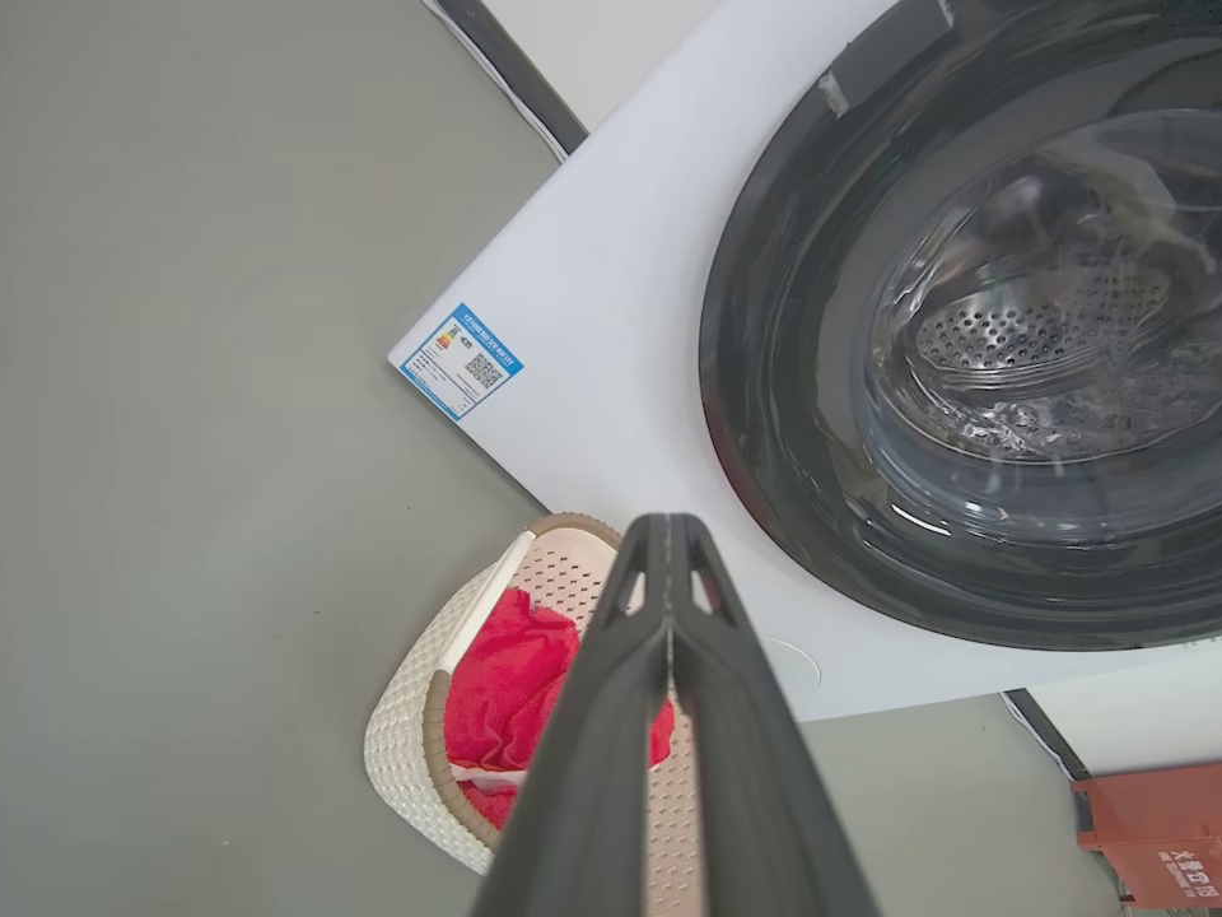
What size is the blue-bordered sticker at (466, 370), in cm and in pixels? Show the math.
True span ≈ 7.1 cm
Opposite edges: (430, 334), (489, 394)
Apparent span = √((489 - 430)² + (394 - 334)²) = 84 px
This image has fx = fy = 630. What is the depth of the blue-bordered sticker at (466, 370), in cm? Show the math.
Distance = focal length × true span / apparent span = 630 × 7.1 / 84 = 53.2 cm
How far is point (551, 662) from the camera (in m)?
0.554
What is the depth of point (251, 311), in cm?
50.2
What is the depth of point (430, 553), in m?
0.550
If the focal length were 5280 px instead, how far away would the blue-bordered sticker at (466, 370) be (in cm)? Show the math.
Distance = focal length × true span / apparent span = 5280 × 7.1 / 84 = 446.3 cm
